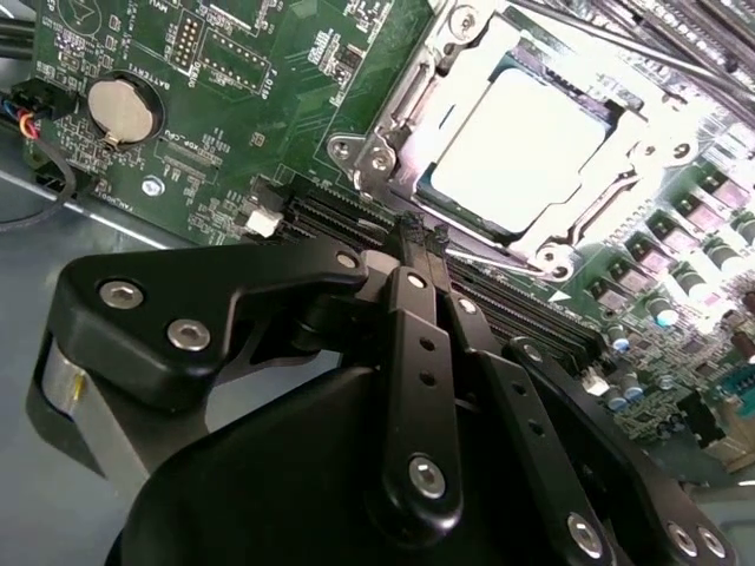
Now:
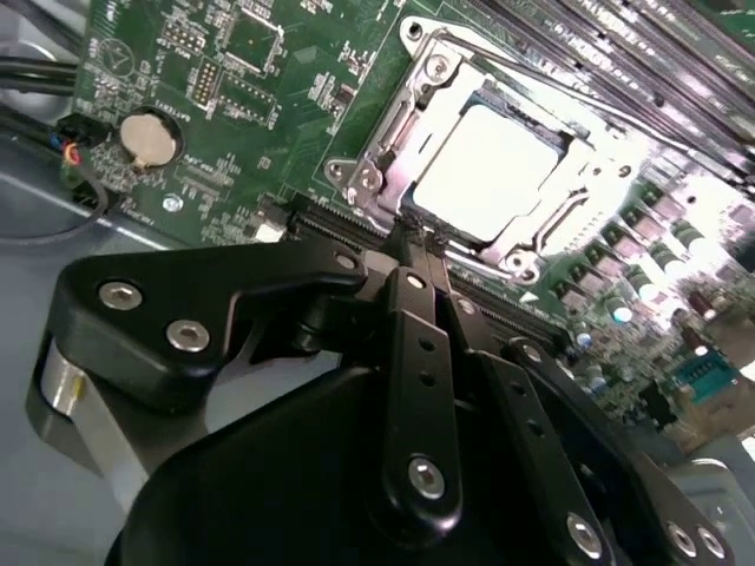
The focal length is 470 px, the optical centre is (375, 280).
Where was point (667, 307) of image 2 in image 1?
[717, 309]
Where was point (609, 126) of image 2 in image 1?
[667, 96]
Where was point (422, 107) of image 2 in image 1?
[444, 73]
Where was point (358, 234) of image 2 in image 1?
[365, 223]
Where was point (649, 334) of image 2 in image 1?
[694, 339]
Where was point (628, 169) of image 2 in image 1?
[685, 148]
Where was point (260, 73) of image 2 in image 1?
[250, 30]
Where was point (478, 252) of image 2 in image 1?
[505, 246]
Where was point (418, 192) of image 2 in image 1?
[436, 175]
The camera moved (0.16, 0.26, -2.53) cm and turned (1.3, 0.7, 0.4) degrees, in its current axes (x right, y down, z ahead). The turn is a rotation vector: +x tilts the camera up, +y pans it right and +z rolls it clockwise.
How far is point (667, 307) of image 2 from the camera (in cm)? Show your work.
Same point in image 1: (717, 309)
Lens distortion: small
With the camera's turn undone = (717, 309) rotated by (-1.3, -0.7, -0.4) degrees = (709, 317)
Disparity in x = 709 - 667 = 42 px
Pixels from centre = 709 - 375 = 334 px
Depth = (focal length · move right - pixels from centre · move ahead) / disparity = (470 · 0.16 - 334 · (-2.53)) / 42 = (75.2 - (-845.02)) / 42 = 920.22 / 42 = 21.9 cm
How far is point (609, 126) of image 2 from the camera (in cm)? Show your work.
Same point in image 1: (667, 96)
Lens distortion: small
With the camera's turn undone = (667, 96) rotated by (-1.3, -0.7, -0.4) degrees = (655, 108)
Disparity in x = 655 - 609 = 46 px
Pixels from centre = 655 - 375 = 280 px
Depth = (focal length · move right - pixels from centre · move ahead) / disparity = (470 · 0.16 - 280 · (-2.53)) / 46 = (75.2 - (-708.4)) / 46 = 783.6 / 46 = 17.0 cm
